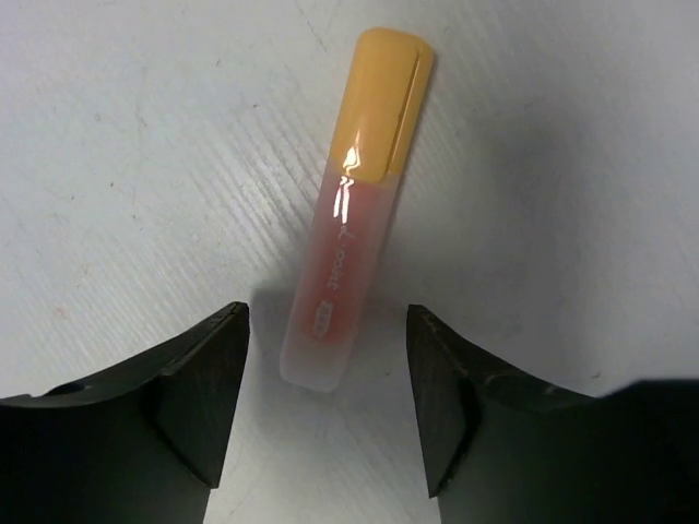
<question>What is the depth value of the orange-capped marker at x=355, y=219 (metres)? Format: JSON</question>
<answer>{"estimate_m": 0.138}</answer>
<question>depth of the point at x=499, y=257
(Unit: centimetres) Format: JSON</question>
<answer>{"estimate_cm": 14.4}</answer>
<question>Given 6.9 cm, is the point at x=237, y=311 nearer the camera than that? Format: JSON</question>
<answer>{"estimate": false}</answer>
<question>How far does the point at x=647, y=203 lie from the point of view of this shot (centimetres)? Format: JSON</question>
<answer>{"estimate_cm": 13.5}</answer>
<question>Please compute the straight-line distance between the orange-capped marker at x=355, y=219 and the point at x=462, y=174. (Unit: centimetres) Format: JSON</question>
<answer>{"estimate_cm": 3.9}</answer>
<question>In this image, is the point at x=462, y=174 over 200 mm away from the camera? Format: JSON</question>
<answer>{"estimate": false}</answer>
